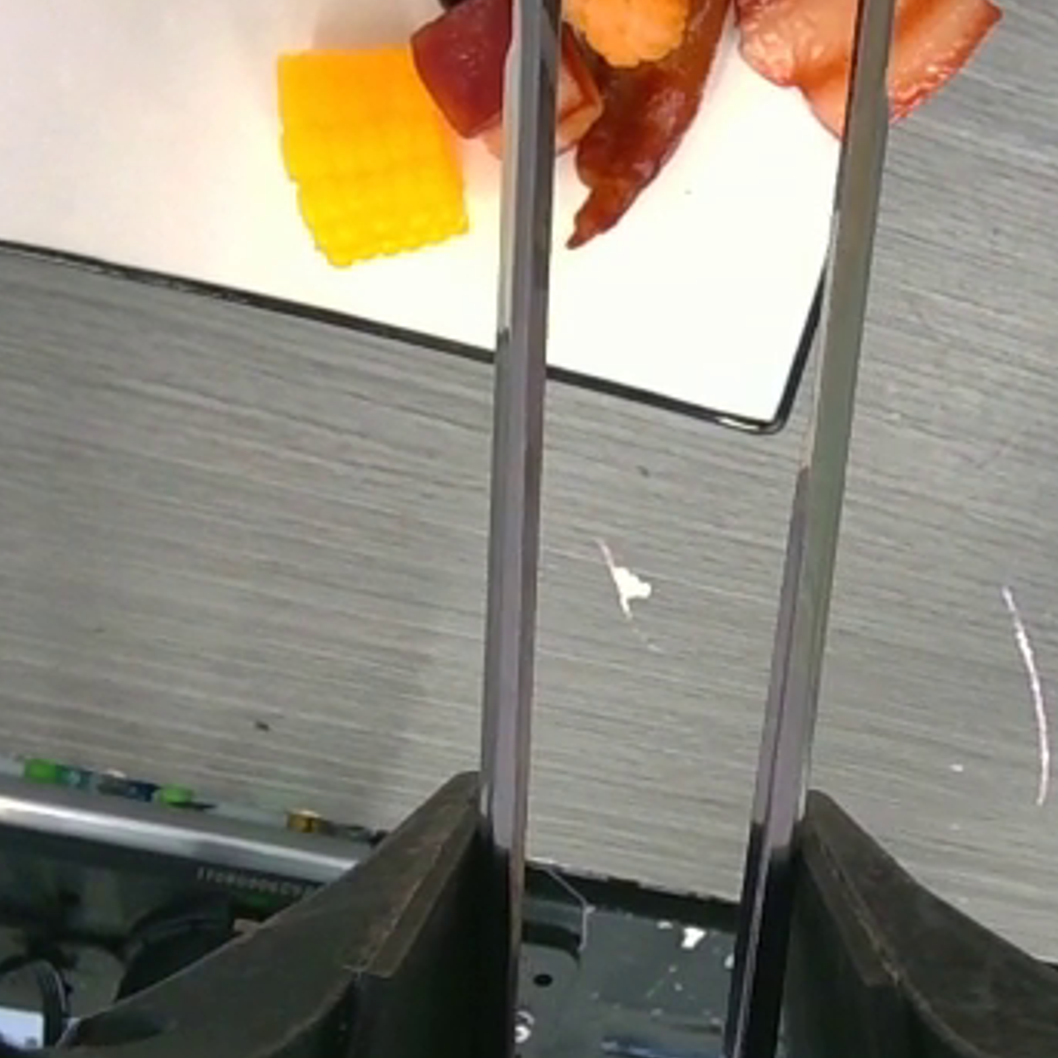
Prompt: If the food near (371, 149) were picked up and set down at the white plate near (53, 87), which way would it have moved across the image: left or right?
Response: left

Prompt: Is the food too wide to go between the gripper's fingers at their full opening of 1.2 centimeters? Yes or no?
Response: yes

